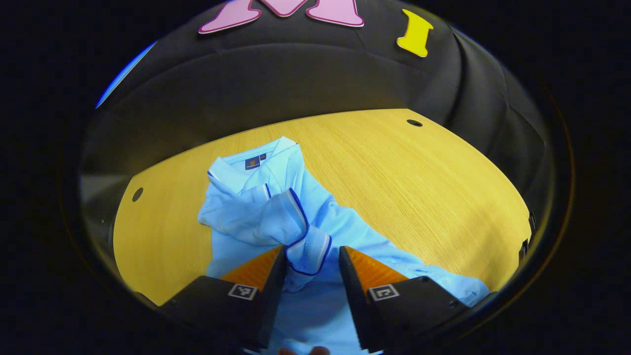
Checking: how far is the surface at (306, 249) from my camera right now? Reply in plain English.
Answer:
Somewhere near 12.8cm.
Checking: how far is the light blue shirt seen at (340, 231) from my camera right now? Reply in plain English.
Answer:
Somewhere near 16.8cm.
Checking: how far is the surface at (195, 238) from my camera right now? Reply in plain English.
Answer:
Somewhere near 16.1cm.
Checking: how far is the surface at (395, 77) from my camera right now? Reply in plain English.
Answer:
Somewhere near 32.9cm.
